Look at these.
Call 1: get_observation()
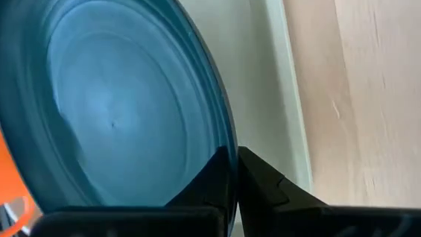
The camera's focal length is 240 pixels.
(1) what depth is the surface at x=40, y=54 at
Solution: About 16 cm
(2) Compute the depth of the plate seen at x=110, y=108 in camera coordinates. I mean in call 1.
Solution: About 15 cm
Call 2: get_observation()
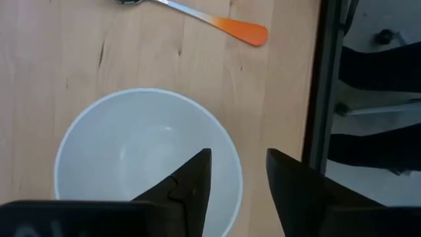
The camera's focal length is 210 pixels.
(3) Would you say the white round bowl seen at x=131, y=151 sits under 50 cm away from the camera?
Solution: Yep
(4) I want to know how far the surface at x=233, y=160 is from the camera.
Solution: About 16 cm
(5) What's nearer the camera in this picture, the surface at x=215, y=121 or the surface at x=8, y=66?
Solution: The surface at x=215, y=121
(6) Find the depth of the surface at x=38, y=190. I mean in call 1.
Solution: About 17 cm
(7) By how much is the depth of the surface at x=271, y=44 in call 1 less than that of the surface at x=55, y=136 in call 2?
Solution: 8 cm
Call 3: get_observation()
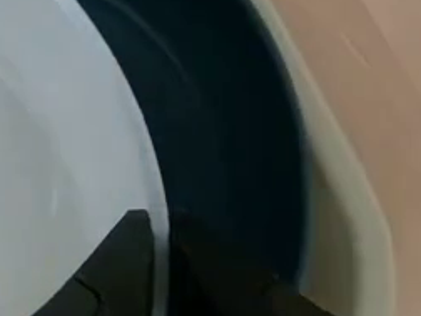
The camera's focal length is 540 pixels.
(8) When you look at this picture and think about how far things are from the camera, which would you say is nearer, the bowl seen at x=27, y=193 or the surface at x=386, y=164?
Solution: The bowl seen at x=27, y=193
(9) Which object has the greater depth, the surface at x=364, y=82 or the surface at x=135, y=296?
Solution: The surface at x=364, y=82
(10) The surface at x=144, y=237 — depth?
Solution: About 9 cm
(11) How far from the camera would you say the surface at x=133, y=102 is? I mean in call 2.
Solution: About 17 cm
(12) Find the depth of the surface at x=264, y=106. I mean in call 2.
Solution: About 23 cm
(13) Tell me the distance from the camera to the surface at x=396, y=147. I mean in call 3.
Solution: About 18 cm
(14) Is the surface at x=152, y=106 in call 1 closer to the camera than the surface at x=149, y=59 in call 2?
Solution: Yep
